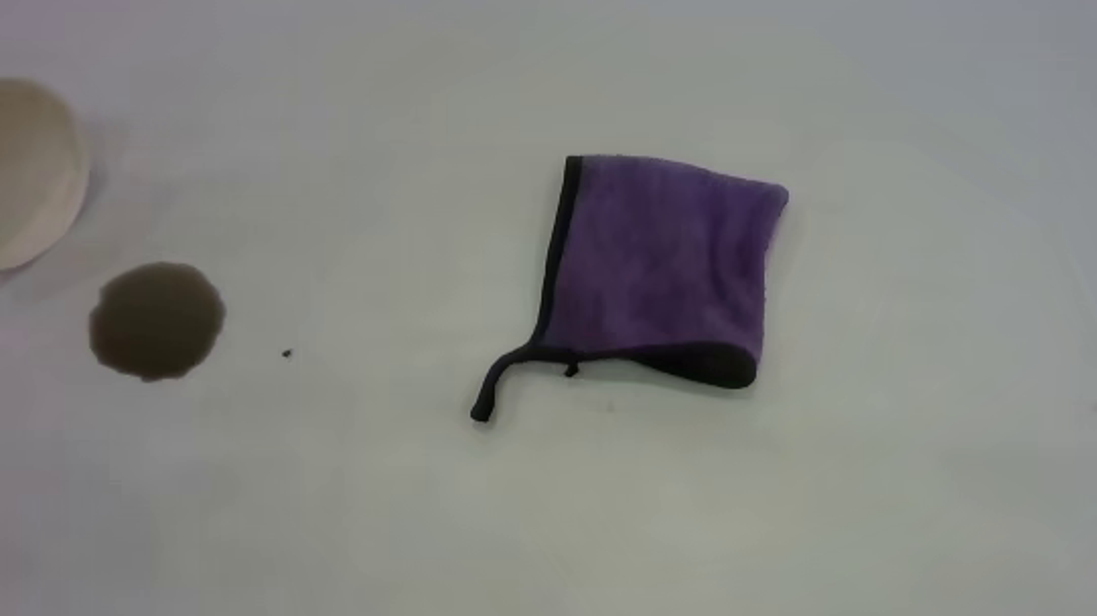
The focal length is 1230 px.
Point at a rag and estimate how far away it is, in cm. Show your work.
Position in the image: (662, 278)
Endpoints: (541, 286), (763, 323)
Apparent span = sqrt((763 - 541)^2 + (323 - 286)^2) = 225 px
Real span ≈ 10.6 cm
Distance = focal length * real span / apparent span = 1230 * 10.6 / 225 = 57.9 cm
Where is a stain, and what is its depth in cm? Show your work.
Position in the image: (157, 319)
Endpoints: (90, 321), (224, 321)
Apparent span = 224 - 90 = 134 px
Real span ≈ 6.0 cm
Distance = focal length * real span / apparent span = 1230 * 6.0 / 134 = 55.1 cm
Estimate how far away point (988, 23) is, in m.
0.680
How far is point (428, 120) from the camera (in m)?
0.637
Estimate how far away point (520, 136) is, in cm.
63.3
